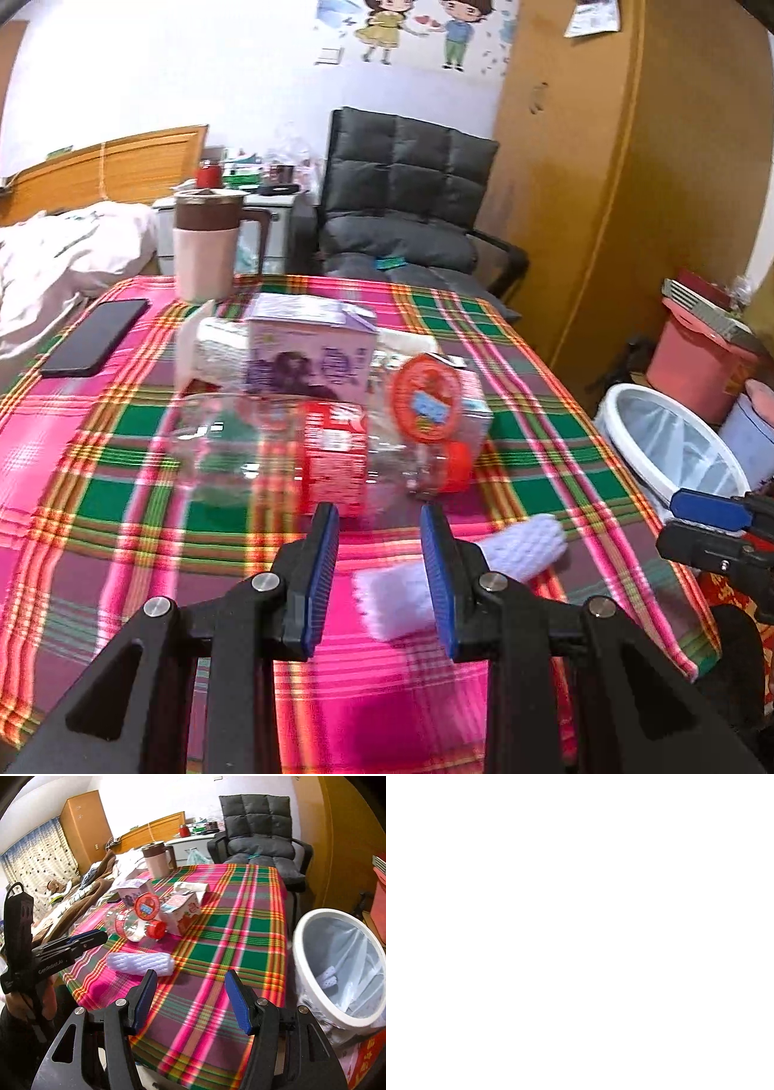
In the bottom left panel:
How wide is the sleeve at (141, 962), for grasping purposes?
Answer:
Roughly 3.2 centimetres.
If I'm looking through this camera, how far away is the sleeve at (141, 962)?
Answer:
Roughly 19.6 centimetres.
